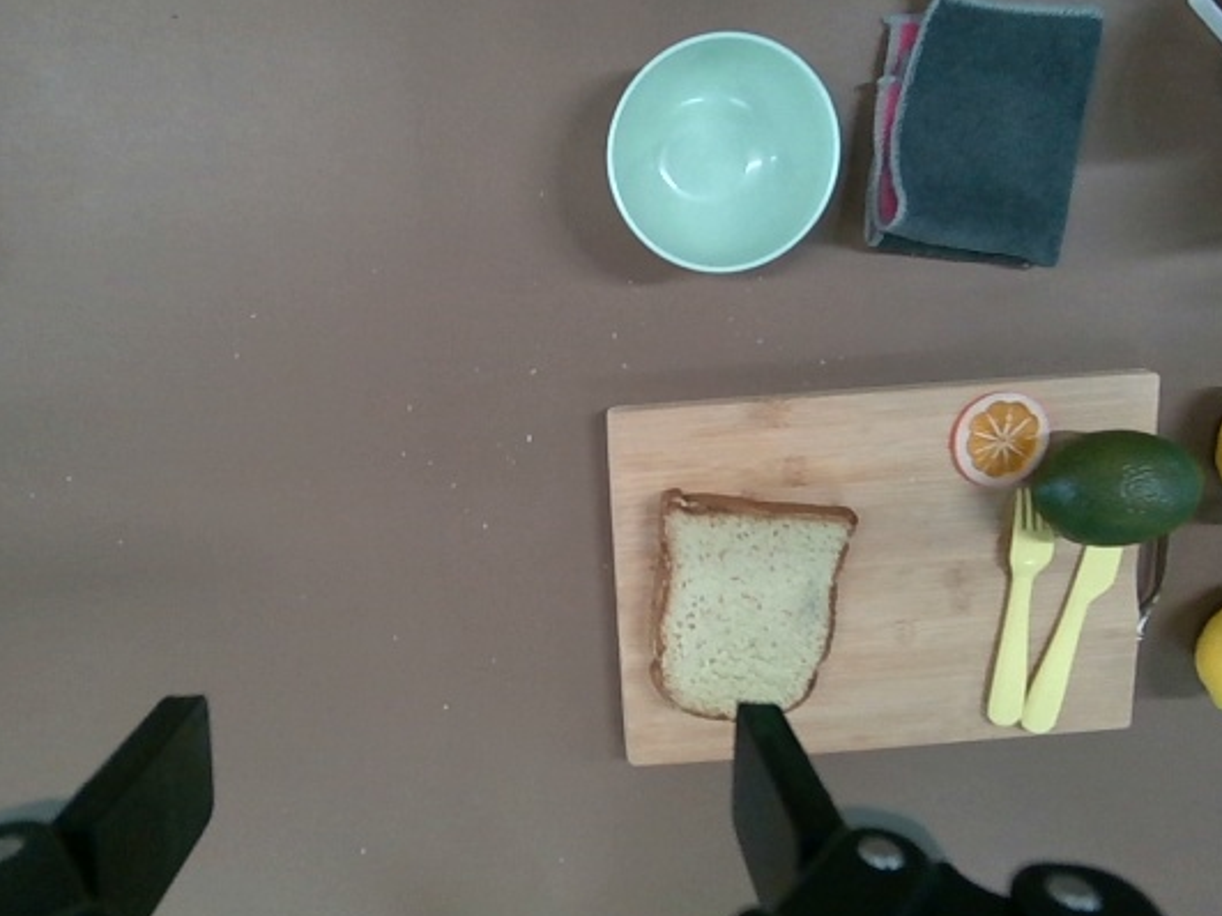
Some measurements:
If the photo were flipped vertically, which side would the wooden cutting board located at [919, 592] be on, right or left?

Right.

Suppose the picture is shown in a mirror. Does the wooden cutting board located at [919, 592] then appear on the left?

Yes.

